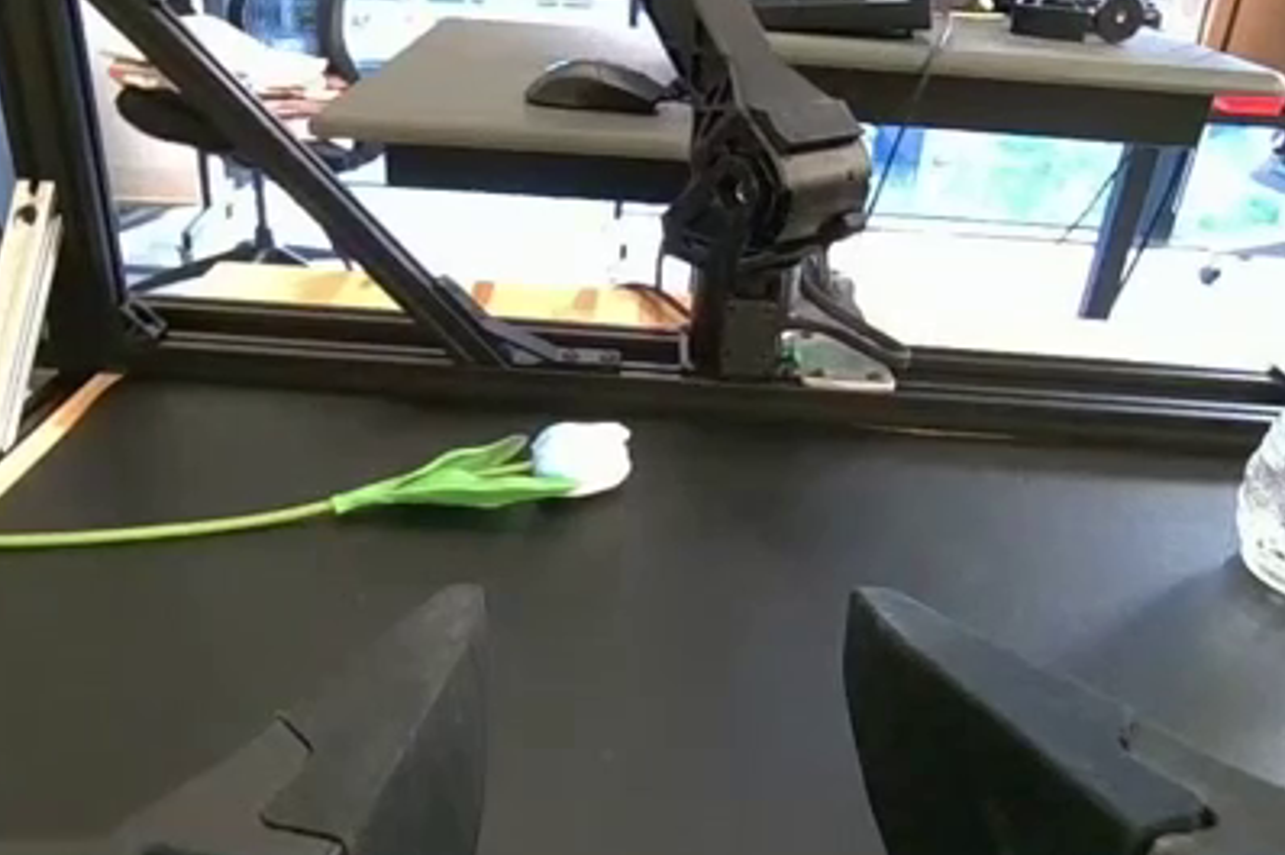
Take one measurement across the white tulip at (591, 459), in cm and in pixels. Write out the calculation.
Real size: about 4.7 cm
Edges: (534, 459), (631, 459)
Size in pixels = 631 - 534 = 97 px
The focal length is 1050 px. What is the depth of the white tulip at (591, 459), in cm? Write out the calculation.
Depth = focal length * real size / size in pixels = 1050 * 4.7 / 97 = 50.9 cm
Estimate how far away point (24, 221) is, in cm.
52.9
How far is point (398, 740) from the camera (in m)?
0.071
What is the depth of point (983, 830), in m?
0.078
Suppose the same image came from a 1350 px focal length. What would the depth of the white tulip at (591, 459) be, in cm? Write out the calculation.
Depth = focal length * real size / size in pixels = 1350 * 4.7 / 97 = 65.4 cm
